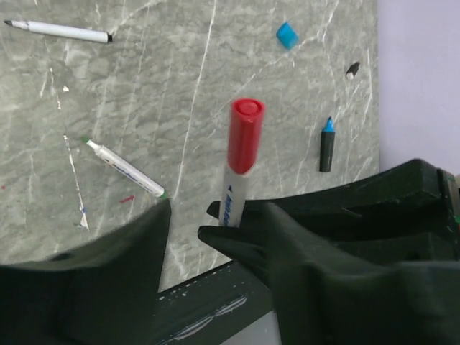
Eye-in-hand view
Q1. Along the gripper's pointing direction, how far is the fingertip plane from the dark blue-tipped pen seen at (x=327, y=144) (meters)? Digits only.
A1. 0.280

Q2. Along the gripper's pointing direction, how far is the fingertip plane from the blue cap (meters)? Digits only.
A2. 0.350

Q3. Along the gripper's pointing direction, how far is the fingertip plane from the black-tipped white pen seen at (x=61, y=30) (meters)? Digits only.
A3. 0.192

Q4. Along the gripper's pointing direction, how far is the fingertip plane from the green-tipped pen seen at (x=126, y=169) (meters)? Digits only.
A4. 0.122

